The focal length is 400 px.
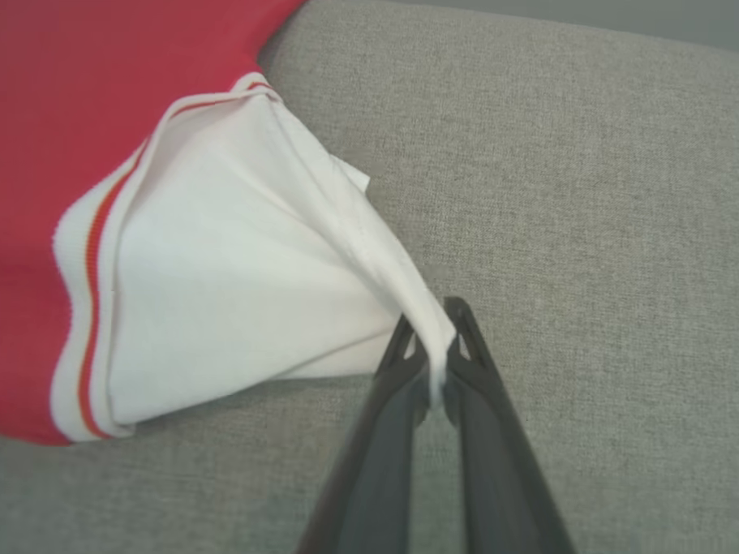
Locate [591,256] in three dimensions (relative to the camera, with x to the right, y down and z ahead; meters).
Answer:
(0.096, -0.009, 0.161)

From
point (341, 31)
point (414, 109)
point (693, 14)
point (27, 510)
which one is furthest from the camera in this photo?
point (693, 14)

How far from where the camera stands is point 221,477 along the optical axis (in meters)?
0.142

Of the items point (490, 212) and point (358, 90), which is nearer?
point (490, 212)

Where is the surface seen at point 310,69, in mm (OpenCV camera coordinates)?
(-29, -104, 200)

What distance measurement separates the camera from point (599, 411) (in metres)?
0.143

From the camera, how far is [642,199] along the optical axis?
169 mm

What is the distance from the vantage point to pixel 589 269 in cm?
15.9

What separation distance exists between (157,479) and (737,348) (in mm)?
231

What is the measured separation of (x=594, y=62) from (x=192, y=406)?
0.253 metres

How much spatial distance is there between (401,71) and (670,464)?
0.211 m

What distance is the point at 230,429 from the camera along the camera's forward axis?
14.7 centimetres

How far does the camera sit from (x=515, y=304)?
6.13 inches

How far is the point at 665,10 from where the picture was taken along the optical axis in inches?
13.88

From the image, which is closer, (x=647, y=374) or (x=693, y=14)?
(x=647, y=374)

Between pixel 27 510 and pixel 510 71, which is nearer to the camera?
pixel 27 510

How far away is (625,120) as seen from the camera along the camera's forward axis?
0.184 m

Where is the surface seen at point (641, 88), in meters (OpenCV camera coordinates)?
(0.146, -0.102, 0.192)

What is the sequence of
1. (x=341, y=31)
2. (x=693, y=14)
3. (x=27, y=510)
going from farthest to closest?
(x=693, y=14) > (x=341, y=31) > (x=27, y=510)

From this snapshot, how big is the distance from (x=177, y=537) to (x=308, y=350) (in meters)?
0.078

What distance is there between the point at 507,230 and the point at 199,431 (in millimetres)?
141

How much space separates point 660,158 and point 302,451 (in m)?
0.207

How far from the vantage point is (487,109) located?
188mm
